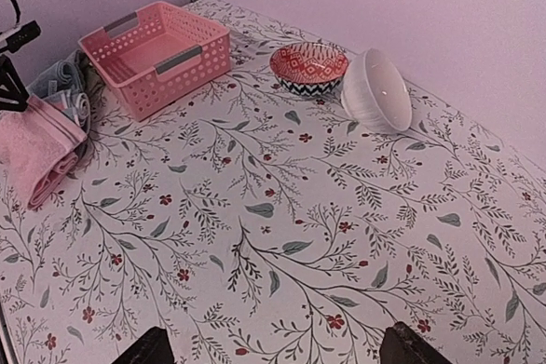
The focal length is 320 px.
<question>If you want to line up with the pink perforated basket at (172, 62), is it a left or a right move?</question>
<answer>left</answer>
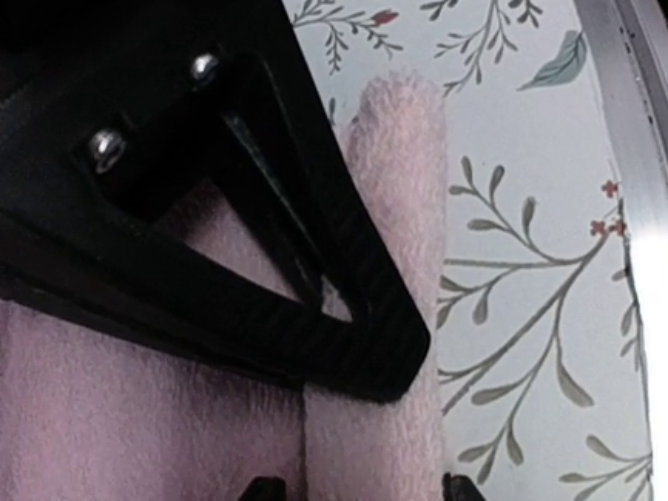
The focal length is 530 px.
<question>If you want to line up with the plain pink terry towel at (64, 463), is it a left or a right move?</question>
<answer>left</answer>
